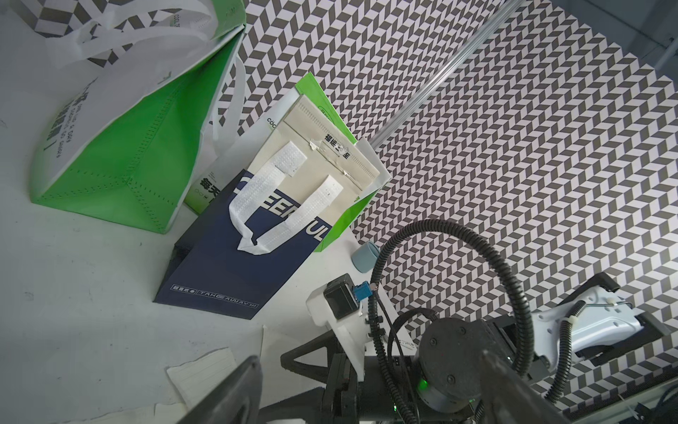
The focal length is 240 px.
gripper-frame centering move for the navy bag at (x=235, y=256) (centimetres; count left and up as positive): [14.7, -6.7]
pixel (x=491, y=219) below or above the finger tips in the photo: above
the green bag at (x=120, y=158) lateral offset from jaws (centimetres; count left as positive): 25.8
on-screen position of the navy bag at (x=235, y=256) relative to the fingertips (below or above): above
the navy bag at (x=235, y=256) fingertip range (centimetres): 23.7
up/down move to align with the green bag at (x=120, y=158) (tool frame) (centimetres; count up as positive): 3.5
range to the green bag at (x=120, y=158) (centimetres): 25.6
